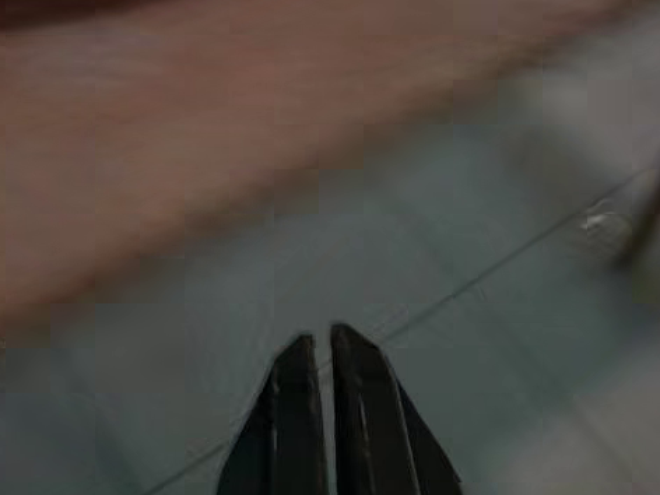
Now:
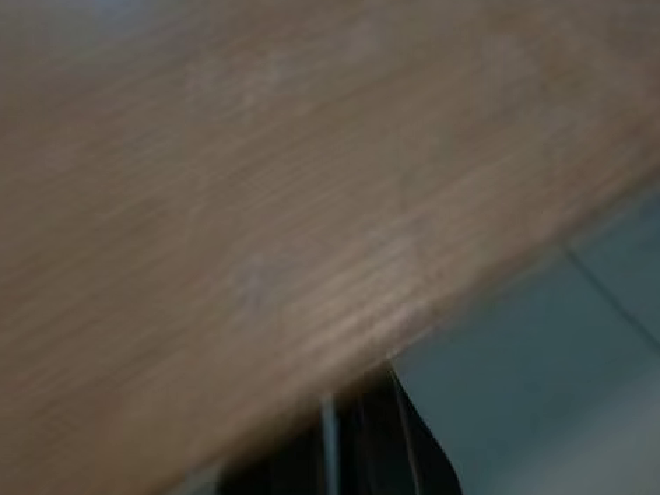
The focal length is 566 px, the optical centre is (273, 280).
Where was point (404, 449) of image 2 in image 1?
on the gripper
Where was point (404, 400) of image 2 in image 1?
on the gripper
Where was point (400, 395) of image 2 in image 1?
on the gripper
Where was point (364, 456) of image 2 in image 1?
on the gripper
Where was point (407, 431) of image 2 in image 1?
on the gripper
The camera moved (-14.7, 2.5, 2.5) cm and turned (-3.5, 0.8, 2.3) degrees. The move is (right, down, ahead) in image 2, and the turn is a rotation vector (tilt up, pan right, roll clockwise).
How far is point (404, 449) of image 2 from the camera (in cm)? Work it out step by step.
In image 1: it moves with the camera, so can't triangulate
Depth by eye ~ 7.1 cm
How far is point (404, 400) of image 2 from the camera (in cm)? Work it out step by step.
In image 1: it moves with the camera, so can't triangulate
Depth by eye ~ 7.5 cm
